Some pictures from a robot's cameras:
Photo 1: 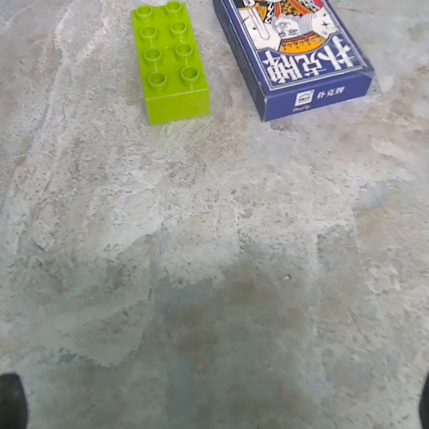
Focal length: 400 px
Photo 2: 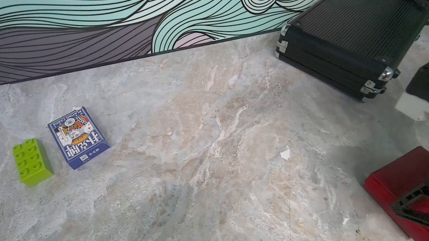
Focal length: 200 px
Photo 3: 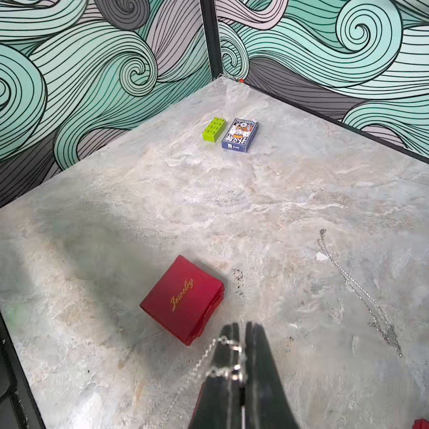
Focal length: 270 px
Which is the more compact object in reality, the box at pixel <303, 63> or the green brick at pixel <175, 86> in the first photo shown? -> the green brick
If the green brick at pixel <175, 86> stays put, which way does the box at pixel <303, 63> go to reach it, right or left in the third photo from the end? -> left
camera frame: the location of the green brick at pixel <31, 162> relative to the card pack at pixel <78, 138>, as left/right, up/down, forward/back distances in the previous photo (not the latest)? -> 54 mm to the left, then 34 mm down, then 21 mm back
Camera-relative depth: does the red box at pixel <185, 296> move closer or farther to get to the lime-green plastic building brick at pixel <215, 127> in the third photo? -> farther
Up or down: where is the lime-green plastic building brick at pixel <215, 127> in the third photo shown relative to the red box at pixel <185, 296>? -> up
